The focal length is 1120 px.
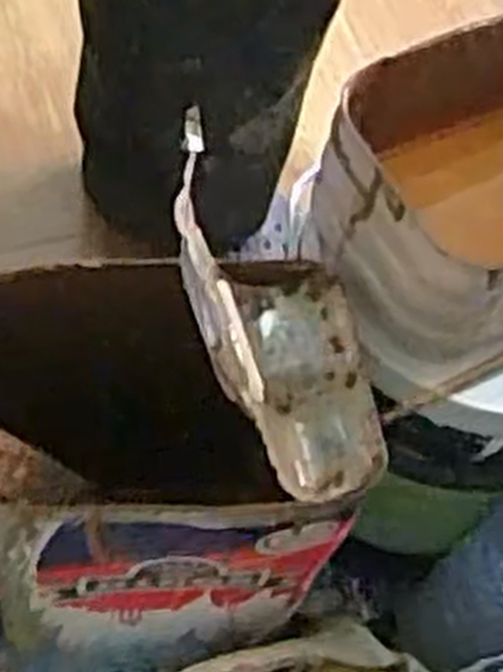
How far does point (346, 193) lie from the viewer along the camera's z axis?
0.460 meters

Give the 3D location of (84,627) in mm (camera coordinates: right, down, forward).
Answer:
(-78, 137, 513)

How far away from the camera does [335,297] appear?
464mm

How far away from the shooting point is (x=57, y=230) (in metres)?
0.968

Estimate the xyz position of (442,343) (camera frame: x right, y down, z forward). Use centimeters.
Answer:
(7.6, 0.4, 45.8)

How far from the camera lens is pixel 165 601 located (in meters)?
0.493

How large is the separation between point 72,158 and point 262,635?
544mm

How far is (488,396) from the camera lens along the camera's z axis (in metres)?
0.475

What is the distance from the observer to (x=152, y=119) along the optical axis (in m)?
0.782

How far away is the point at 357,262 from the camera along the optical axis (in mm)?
467

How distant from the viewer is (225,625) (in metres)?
0.538

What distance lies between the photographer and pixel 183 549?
435mm

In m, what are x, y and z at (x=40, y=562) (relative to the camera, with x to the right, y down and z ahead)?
(-0.083, 0.089, 0.430)
